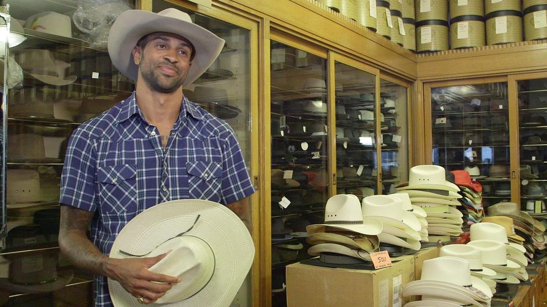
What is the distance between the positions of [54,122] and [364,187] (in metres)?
3.41

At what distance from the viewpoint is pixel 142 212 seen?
5.42ft

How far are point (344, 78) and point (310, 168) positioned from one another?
994 mm

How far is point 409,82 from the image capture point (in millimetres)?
6305

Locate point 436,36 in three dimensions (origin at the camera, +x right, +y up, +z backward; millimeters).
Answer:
(1965, 1413, -6176)

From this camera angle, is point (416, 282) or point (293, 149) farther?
point (293, 149)

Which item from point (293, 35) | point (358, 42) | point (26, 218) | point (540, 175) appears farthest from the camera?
point (540, 175)

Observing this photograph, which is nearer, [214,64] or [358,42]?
[214,64]

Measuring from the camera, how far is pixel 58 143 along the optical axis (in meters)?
2.42

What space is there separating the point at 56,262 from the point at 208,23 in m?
1.61

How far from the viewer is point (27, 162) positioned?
7.49 feet

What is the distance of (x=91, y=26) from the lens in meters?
2.50

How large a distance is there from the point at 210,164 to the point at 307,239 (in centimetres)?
105

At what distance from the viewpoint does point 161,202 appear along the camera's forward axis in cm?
183

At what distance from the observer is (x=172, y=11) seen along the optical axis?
190cm

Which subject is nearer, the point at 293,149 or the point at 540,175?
the point at 293,149

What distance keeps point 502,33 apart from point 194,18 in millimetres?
4266

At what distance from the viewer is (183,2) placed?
9.39 feet

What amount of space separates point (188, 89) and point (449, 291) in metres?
1.85

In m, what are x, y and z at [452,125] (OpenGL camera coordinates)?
(2.27, 0.35, -6.48)

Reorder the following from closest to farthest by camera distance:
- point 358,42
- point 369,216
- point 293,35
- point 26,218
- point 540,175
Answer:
1. point 26,218
2. point 369,216
3. point 293,35
4. point 358,42
5. point 540,175

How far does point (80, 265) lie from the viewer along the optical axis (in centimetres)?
162

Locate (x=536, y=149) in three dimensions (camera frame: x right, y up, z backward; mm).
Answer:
(3096, 42, -6023)
